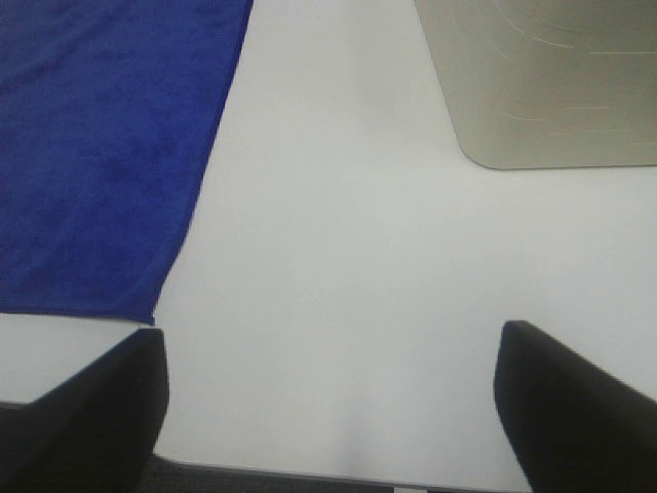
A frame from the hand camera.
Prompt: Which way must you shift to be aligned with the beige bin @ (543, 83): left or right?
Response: right

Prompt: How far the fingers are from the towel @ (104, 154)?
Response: 13.5 inches

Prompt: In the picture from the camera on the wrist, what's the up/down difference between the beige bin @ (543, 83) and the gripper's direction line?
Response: up: 1.7 inches

